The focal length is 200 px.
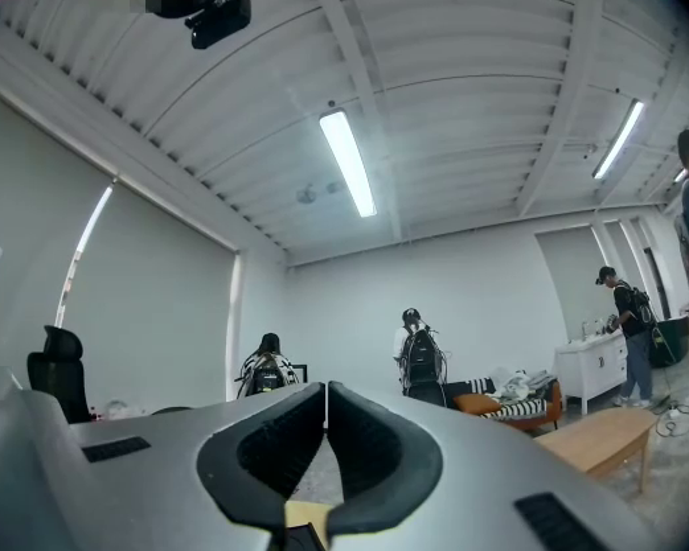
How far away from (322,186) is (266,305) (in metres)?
2.008

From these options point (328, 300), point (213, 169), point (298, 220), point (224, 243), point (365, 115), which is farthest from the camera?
point (328, 300)

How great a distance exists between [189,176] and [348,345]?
3.187m

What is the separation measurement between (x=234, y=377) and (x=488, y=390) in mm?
3345

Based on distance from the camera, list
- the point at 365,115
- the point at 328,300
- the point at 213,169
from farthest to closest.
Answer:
the point at 328,300 > the point at 213,169 > the point at 365,115

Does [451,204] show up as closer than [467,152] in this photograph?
No

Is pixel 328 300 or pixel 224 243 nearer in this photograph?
pixel 224 243

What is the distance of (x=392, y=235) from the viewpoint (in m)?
3.276

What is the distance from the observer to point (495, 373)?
2212 mm

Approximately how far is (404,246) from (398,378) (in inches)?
81.40

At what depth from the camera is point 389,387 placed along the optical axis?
2.589 m

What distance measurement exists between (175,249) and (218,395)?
6.473 ft

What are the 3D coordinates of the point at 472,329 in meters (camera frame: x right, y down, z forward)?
(1.833, 0.752, 2.569)

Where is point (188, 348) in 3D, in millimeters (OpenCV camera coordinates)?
(-1827, 859, 1870)

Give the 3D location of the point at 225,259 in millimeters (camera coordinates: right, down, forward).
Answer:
(-1730, -243, 2620)

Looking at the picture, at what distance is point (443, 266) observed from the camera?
3.002 metres

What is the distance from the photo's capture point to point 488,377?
225.5cm

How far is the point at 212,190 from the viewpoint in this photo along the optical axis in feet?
7.109

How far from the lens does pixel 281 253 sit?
3639 millimetres

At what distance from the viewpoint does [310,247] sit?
12.153 ft

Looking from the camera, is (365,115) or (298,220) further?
(298,220)

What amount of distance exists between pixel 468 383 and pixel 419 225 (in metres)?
2.474

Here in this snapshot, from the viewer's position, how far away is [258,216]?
108.44 inches
